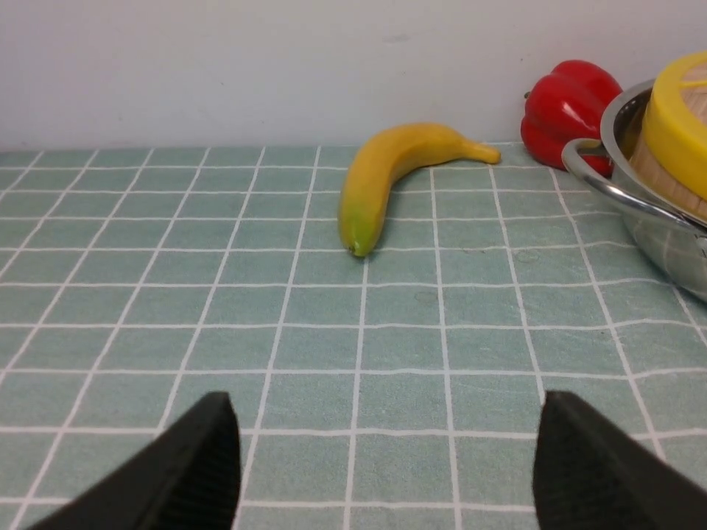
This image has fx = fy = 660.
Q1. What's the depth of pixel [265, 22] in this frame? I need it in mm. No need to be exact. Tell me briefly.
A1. Close to 483 mm.

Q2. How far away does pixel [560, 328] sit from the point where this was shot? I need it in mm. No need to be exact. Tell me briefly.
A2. I'd say 356 mm.

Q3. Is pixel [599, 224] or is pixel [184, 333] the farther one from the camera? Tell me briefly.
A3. Pixel [599, 224] is further.

